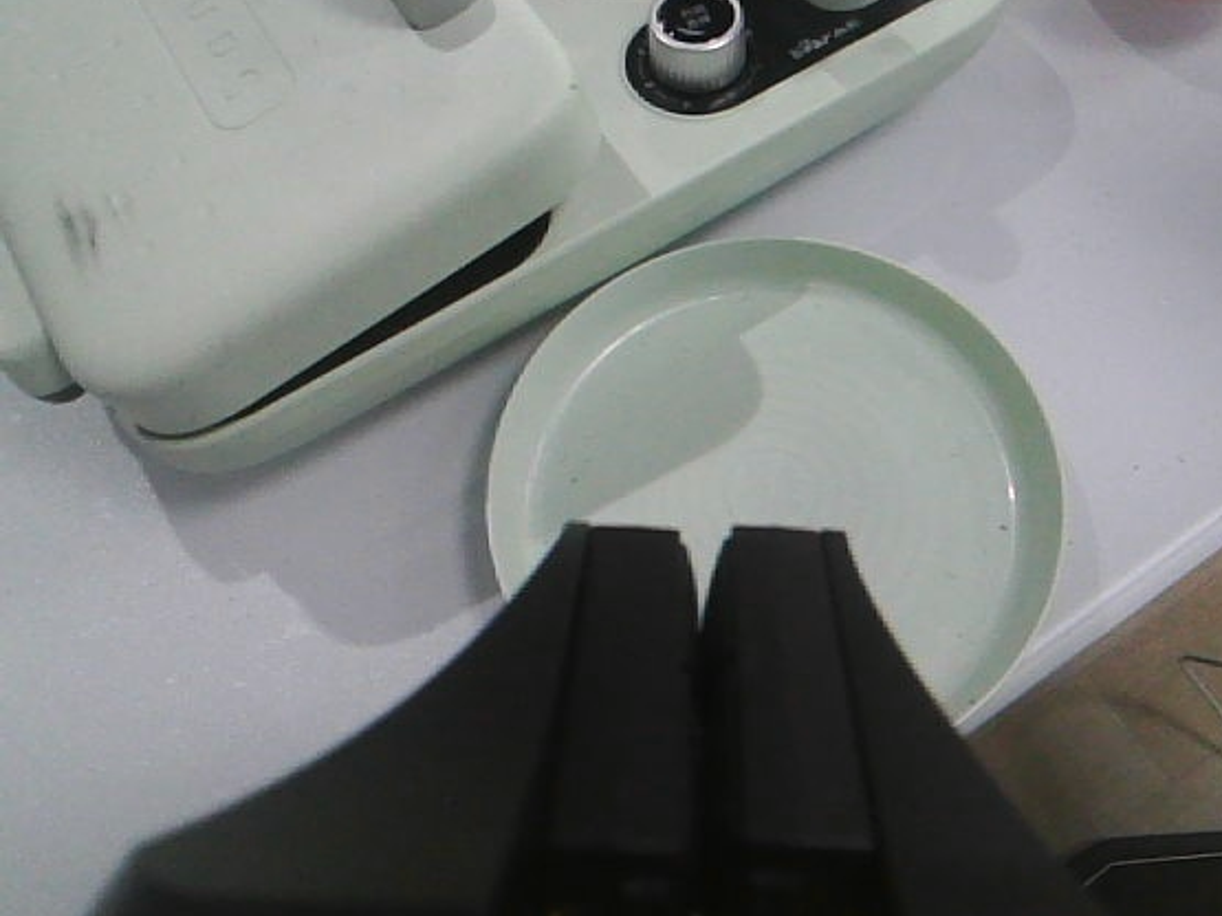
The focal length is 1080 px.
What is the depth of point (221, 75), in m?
0.31
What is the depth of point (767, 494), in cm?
35.9
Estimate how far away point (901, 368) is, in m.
0.38
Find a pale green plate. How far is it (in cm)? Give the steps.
Location: (745, 382)
Edges: (523, 375), (1060, 529)
Apparent size = √((1060 − 523)² + (529 − 375)²) = 559 px
Actual size ≈ 18.2 cm
Depth = focal length × actual size ÷ apparent size = 1080 × 18.2 ÷ 559 = 35.2 cm
